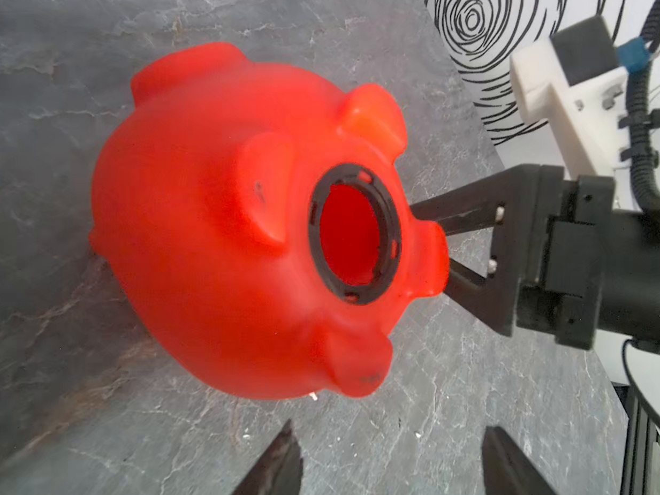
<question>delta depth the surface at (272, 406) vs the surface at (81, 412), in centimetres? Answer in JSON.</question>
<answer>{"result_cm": 3.4}</answer>
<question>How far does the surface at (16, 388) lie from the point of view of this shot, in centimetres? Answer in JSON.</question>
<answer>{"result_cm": 14.4}</answer>
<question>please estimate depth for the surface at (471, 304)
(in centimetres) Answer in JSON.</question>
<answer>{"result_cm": 14.9}</answer>
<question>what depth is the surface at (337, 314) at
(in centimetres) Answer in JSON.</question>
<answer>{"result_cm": 10.7}</answer>
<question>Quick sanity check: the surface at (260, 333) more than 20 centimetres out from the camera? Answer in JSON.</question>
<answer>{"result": false}</answer>
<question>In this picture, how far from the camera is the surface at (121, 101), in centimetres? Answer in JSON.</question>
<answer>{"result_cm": 18.7}</answer>
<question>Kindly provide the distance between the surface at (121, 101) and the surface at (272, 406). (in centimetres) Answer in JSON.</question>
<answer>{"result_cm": 15.4}</answer>
